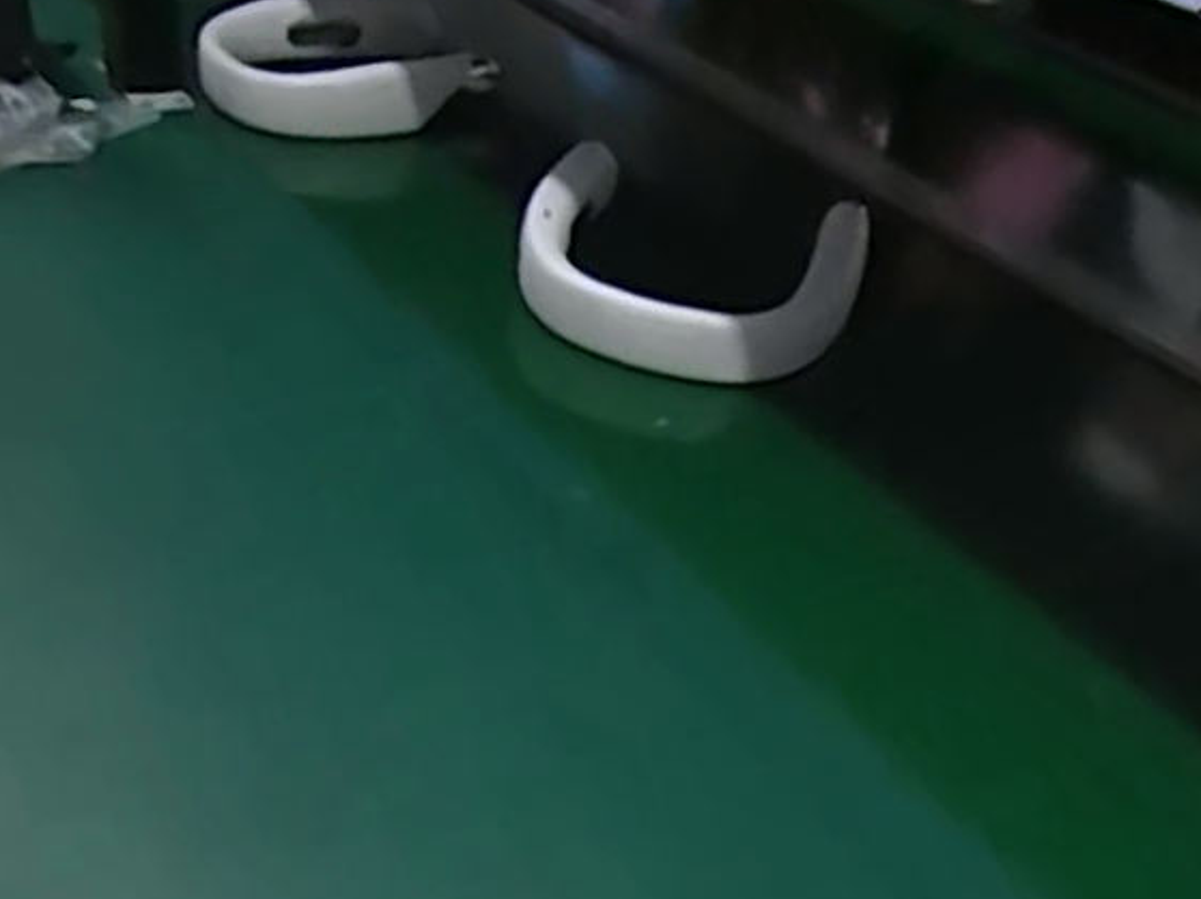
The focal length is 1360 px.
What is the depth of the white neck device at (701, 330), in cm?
81.7
